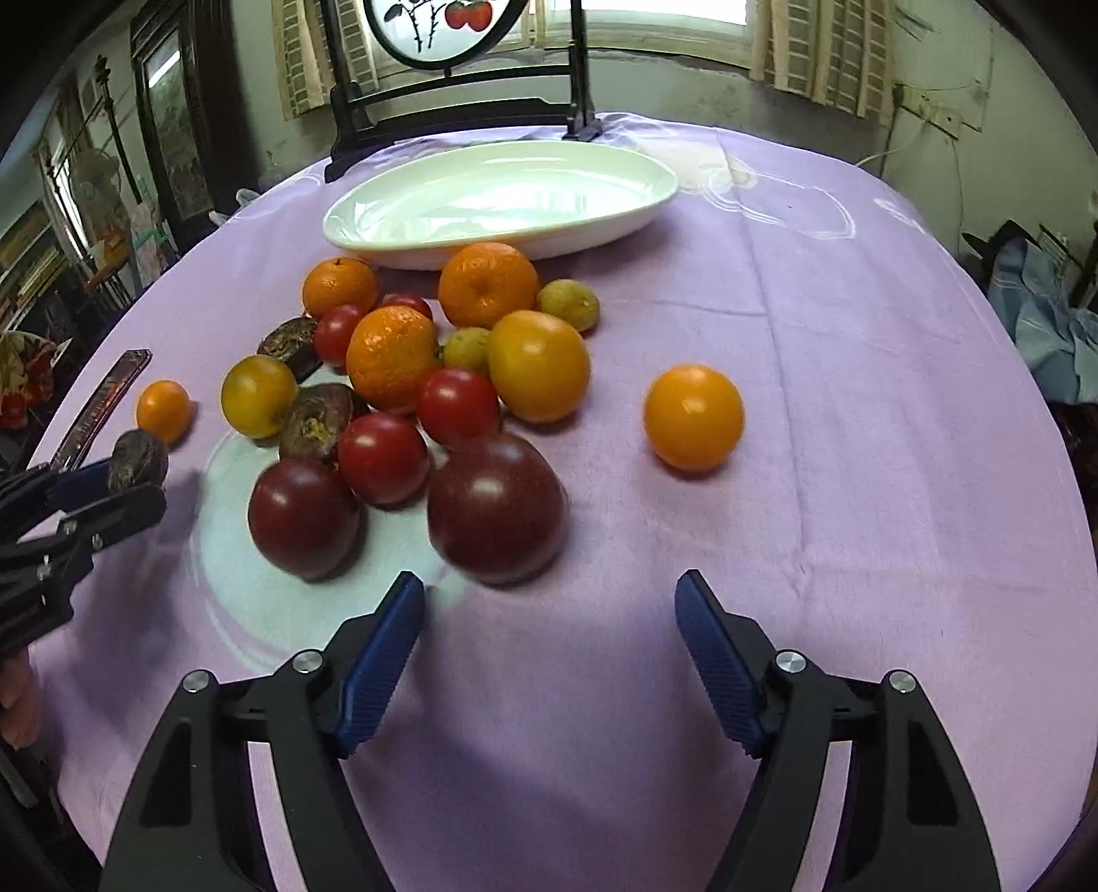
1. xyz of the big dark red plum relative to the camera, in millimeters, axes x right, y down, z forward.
-13, 9, 101
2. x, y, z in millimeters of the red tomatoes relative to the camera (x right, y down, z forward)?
-53, -3, 125
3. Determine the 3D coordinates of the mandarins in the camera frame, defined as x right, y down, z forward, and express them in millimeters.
-57, -39, 141
